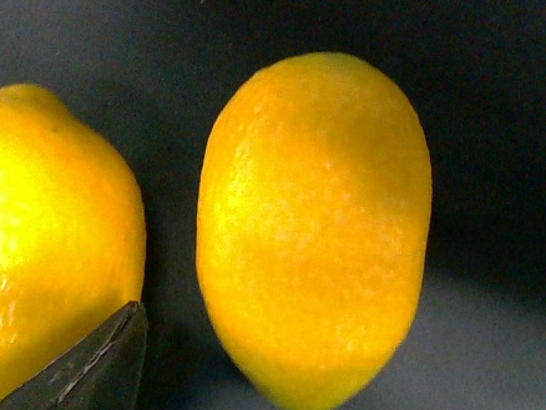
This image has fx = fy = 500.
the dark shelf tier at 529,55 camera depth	14.1 centimetres
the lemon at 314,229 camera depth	9.4 centimetres
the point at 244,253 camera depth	9.7 centimetres
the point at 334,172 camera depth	9.5 centimetres
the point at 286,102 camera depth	10.0 centimetres
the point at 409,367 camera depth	13.1 centimetres
